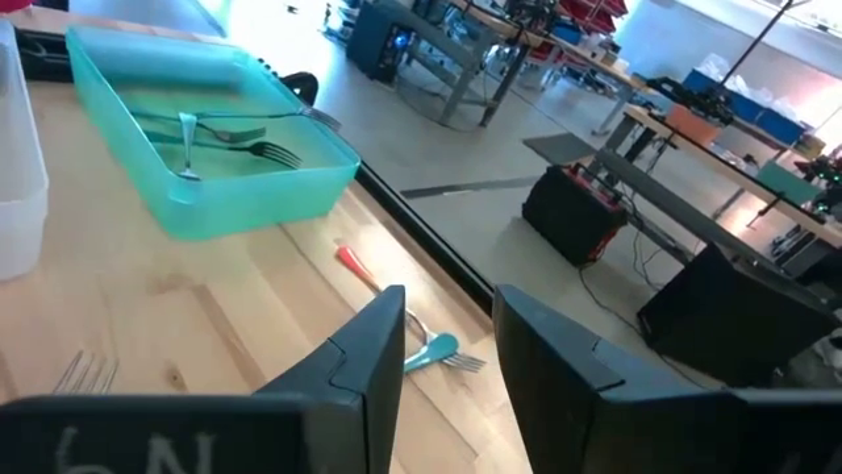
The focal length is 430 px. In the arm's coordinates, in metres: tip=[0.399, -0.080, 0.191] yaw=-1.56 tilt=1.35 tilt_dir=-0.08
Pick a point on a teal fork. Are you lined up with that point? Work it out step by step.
Teal fork: pixel (434, 353)
Spot straight below the gripper: below the image
Error right in the image ≈ 0.081 m
Error up in the image ≈ 0.163 m
Image right, in the arm's axes = (cos(yaw), sin(yaw)) = (cos(-1.56), sin(-1.56)) = (0.011, -1.000)
Image up, in the arm's axes = (-sin(yaw), cos(yaw)) = (1.000, 0.011)
Move = error right × image right + error up × image up = 0.081 × (0.011, -1.000) + 0.163 × (1.000, 0.011) = (0.164, -0.079) m
Target = tip + move = (0.399, -0.080) + (0.164, -0.079) = (0.563, -0.159) m
Length of the move = √(0.164² + (-0.079)²) = 0.182 m
Lined up (within 0.02 m)? 0.182 ≥ 0.02, so no
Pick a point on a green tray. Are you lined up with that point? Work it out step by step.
Green tray: pixel (283, 184)
Spot straight below the gripper: below the image
Error right in the image ≈ -0.083 m
Error up in the image ≈ 0.251 m
Image right, in the arm's axes = (cos(yaw), sin(yaw)) = (cos(-1.56), sin(-1.56)) = (0.011, -1.000)
Image up, in the arm's axes = (-sin(yaw), cos(yaw)) = (1.000, 0.011)
Move = error right × image right + error up × image up = -0.083 × (0.011, -1.000) + 0.251 × (1.000, 0.011) = (0.250, 0.086) m
Target = tip + move = (0.399, -0.080) + (0.250, 0.086) = (0.649, 0.006) m
Length of the move = √(0.250² + 0.086²) = 0.264 m
Lined up (within 0.02 m)? 0.264 ≥ 0.02, so no
